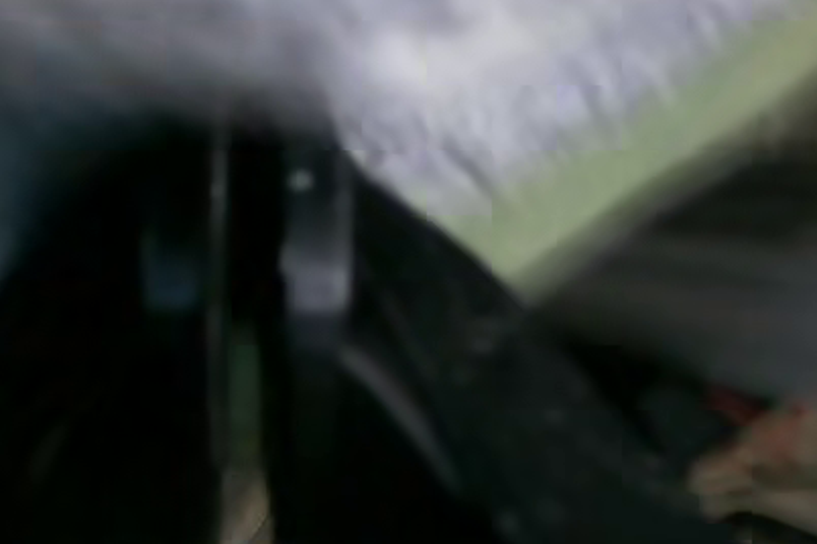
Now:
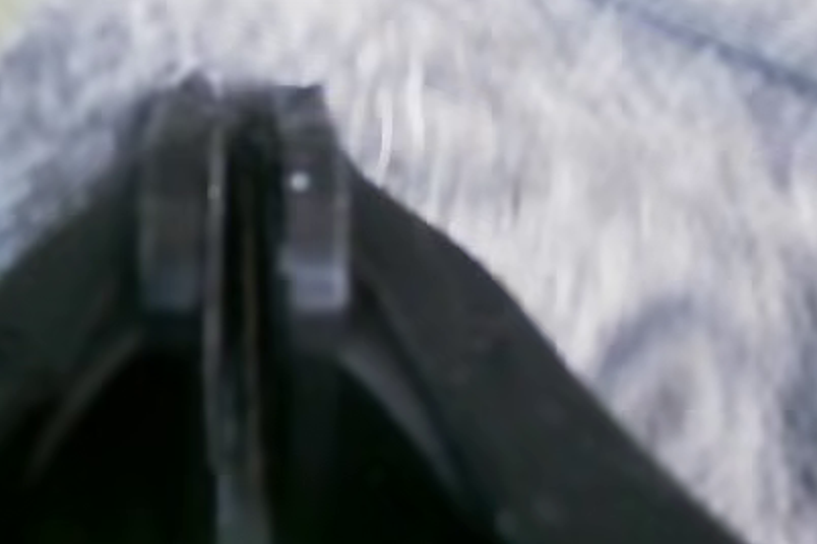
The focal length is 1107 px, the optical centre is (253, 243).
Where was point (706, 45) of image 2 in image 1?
out of view
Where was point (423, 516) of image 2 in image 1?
on the gripper
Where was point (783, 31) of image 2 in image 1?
out of view
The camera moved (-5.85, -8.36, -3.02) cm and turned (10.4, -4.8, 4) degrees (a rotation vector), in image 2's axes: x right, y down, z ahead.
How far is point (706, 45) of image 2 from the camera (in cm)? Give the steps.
Same point in image 1: out of view, so can't triangulate
Estimated depth ≈ 14.2 cm
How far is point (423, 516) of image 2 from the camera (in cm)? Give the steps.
Same point in image 1: it moves with the camera, so can't triangulate
Estimated depth ≈ 7.6 cm
